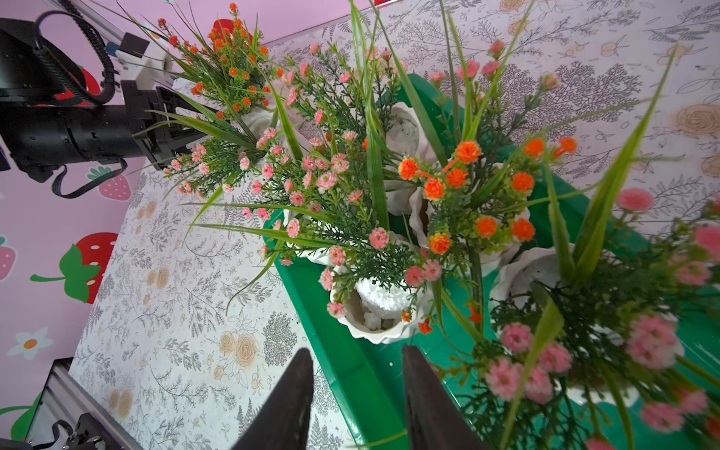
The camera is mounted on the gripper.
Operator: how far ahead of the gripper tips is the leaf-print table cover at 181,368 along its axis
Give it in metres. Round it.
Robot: Roughly 0.20m.
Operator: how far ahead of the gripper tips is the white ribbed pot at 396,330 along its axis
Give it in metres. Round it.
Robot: Roughly 0.07m.
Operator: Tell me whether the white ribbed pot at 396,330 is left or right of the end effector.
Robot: The answer is right.
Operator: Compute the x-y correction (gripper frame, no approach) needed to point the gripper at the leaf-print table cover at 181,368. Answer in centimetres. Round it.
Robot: Go 28cm left and 29cm down.
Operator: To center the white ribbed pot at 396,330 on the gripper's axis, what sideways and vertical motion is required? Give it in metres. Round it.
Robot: The gripper should go 0.03m right and 0.07m down.
